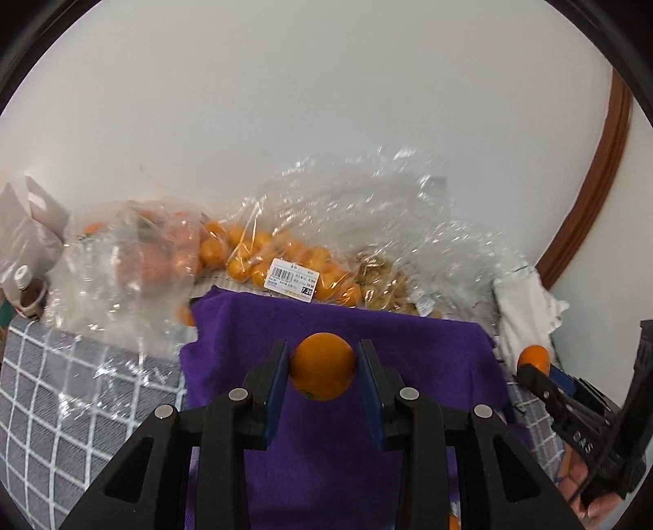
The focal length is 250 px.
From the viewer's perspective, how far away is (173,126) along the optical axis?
232mm

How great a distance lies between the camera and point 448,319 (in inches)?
12.50

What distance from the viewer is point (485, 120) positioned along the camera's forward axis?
25.8 centimetres

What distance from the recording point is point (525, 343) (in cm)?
28.3

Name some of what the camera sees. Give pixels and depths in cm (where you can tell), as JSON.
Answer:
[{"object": "grey checked tablecloth", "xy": [61, 407]}, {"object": "purple cloth", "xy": [339, 325], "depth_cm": 25.4}]

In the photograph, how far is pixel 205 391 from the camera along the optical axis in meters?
0.157

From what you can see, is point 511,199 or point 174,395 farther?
point 511,199

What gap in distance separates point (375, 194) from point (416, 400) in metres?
0.287

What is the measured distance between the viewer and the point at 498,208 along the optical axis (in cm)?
36.9

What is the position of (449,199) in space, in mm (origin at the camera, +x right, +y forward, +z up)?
(199, 341, 132)

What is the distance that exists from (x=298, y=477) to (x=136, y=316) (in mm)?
197

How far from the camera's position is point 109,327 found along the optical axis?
169mm

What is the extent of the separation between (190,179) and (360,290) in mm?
276

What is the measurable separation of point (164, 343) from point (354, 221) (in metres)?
0.263

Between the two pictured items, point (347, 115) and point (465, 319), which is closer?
point (347, 115)

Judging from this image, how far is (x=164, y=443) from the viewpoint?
0.050 m

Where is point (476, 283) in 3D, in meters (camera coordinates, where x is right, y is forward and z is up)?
(0.267, 0.376, 0.000)

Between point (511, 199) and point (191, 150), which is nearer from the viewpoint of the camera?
point (191, 150)
